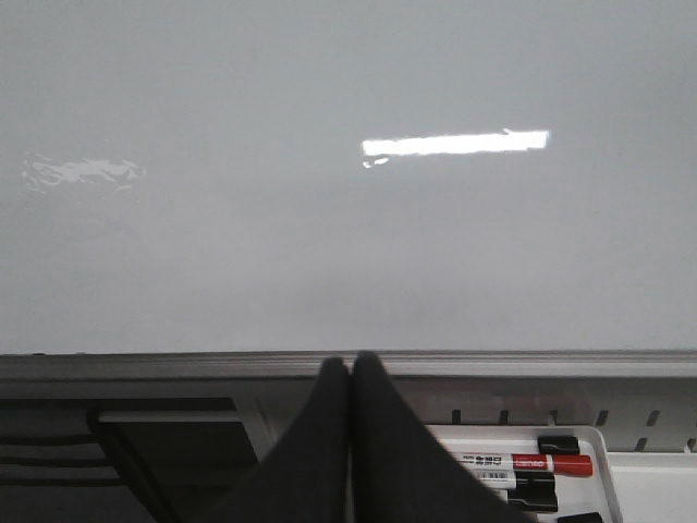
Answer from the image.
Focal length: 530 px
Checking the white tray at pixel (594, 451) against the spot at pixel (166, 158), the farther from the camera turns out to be the white tray at pixel (594, 451).
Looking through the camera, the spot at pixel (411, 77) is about 12.8in away.
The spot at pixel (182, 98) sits 13.6in from the camera.
